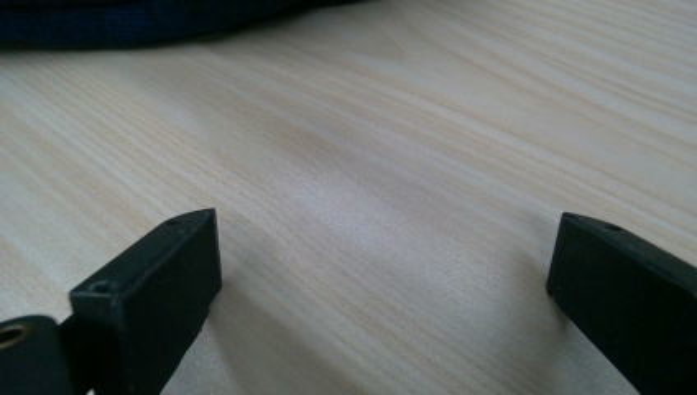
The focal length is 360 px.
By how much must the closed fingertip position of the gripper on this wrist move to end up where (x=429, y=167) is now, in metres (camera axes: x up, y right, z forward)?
(0.016, 0.018, 0.006)

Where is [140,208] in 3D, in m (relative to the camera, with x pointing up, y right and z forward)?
(-0.003, -0.065, 0.111)

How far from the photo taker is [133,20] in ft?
0.46

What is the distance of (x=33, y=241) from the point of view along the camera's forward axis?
0.11 meters

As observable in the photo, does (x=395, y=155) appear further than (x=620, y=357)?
Yes

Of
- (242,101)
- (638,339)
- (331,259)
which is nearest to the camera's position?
(638,339)

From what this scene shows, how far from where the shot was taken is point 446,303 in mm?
99

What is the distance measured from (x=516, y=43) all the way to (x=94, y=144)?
0.536 ft

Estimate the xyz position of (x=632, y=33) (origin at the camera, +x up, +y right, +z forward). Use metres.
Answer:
(0.068, 0.118, 0.147)

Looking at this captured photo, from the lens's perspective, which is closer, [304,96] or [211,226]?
[211,226]

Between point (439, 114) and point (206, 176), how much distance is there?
3.27 inches

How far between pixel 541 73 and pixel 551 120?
0.02 metres

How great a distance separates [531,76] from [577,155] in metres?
0.04

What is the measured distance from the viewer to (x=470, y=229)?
10.9cm

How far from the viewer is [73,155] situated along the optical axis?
0.391 ft

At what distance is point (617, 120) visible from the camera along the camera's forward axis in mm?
127

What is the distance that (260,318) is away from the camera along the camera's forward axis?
0.10 metres

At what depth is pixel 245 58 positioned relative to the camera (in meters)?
0.14

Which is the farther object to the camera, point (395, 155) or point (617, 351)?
point (395, 155)

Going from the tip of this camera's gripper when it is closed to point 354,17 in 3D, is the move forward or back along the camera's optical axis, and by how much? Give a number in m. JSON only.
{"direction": "forward", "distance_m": 0.039}

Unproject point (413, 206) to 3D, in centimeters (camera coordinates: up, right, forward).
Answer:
(-0.3, 2.0, 11.2)

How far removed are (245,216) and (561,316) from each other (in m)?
0.10

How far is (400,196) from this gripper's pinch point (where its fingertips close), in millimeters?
10

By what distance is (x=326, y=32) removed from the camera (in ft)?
0.48

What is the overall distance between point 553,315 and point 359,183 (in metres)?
0.07

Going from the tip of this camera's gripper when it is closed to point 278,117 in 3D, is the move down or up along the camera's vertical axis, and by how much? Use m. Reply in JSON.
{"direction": "up", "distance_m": 0.035}

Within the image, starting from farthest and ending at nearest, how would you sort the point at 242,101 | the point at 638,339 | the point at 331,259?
the point at 242,101 → the point at 331,259 → the point at 638,339
